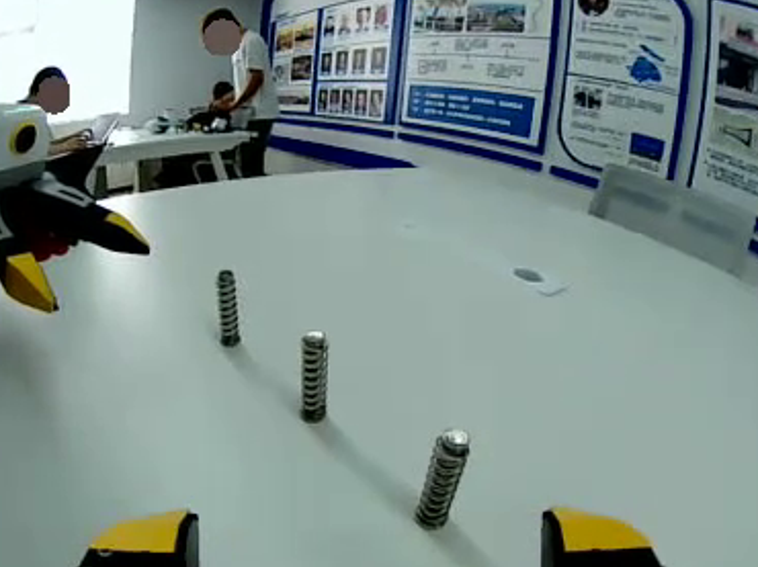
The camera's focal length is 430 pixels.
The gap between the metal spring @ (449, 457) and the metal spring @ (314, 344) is 8.7 centimetres.
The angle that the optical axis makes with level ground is 23°.
